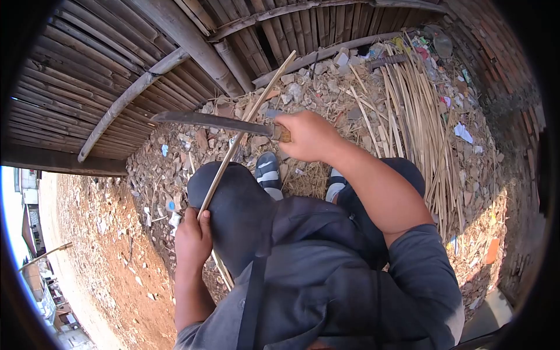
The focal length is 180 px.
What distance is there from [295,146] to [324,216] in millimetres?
154

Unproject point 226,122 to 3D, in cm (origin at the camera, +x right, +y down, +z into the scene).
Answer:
(-8.6, -8.4, 28.8)

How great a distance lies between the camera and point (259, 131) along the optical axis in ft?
0.992

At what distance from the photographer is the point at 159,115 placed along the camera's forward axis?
244 millimetres

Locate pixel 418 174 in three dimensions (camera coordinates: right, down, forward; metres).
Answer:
(0.321, 0.004, 0.317)

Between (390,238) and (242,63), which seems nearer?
(390,238)

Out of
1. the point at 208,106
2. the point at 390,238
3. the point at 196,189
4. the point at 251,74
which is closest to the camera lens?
the point at 390,238

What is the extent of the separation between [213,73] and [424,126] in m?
0.934

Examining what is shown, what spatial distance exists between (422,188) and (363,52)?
0.800 m

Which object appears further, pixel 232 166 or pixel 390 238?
pixel 232 166

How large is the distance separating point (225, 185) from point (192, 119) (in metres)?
0.167

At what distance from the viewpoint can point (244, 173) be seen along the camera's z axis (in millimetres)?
415

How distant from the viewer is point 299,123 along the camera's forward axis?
29.2 cm

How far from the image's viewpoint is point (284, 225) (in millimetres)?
323

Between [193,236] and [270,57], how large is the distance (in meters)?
0.731

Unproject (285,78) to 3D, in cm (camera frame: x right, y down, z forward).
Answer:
(3.5, -41.7, 72.4)

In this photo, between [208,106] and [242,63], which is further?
[208,106]

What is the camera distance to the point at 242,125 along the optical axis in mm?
298

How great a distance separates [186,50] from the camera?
429 mm

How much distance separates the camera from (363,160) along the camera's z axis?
0.272m

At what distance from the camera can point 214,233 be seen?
391 mm

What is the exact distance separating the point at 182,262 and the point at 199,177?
19.0 centimetres

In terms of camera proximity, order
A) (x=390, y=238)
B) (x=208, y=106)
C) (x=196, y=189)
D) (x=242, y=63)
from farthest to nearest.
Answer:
(x=208, y=106) > (x=242, y=63) > (x=196, y=189) > (x=390, y=238)
